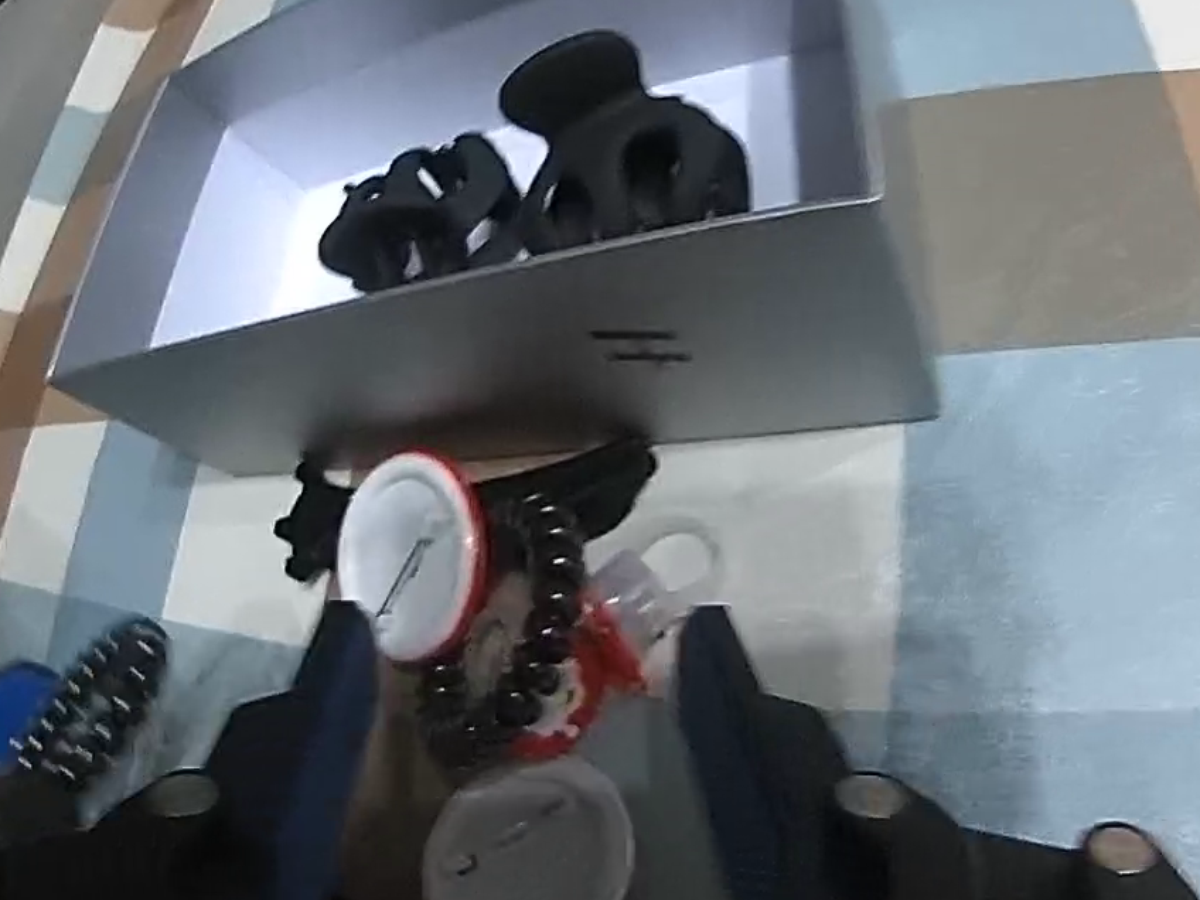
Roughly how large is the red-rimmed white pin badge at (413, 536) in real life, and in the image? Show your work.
Actual size ≈ 4.1 cm
Opposite edges: (413, 452), (413, 664)
Size in the image = 664 − 452 = 212 px
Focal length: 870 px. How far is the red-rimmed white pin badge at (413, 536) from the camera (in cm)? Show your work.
Distance from the camera = focal length × actual size ÷ size in the image = 870 × 4.1 ÷ 212 = 16.8 cm
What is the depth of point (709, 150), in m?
0.156
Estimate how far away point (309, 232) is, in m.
0.254
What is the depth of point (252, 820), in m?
0.076
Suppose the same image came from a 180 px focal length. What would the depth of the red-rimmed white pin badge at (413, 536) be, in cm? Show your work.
Distance from the camera = focal length × actual size ÷ size in the image = 180 × 4.1 ÷ 212 = 3.5 cm
